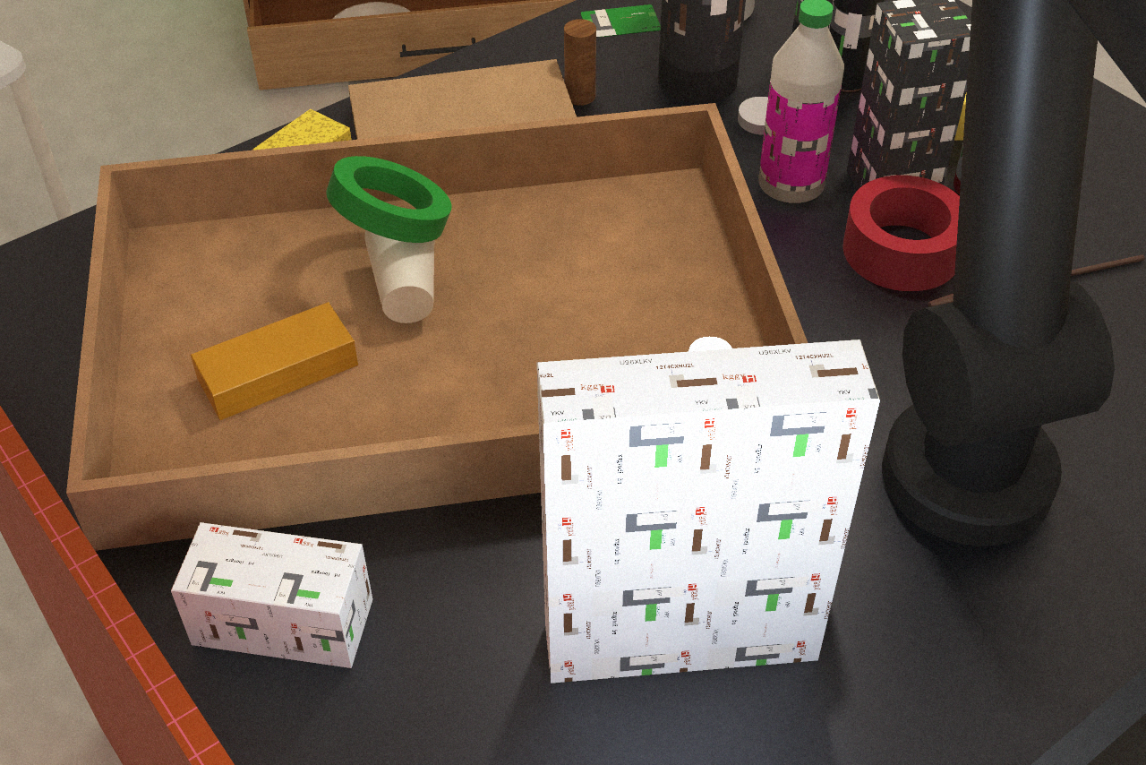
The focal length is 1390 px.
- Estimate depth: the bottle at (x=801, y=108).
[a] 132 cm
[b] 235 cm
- a
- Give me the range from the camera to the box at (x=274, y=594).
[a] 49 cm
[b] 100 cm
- b
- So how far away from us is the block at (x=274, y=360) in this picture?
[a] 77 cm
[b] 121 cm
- b
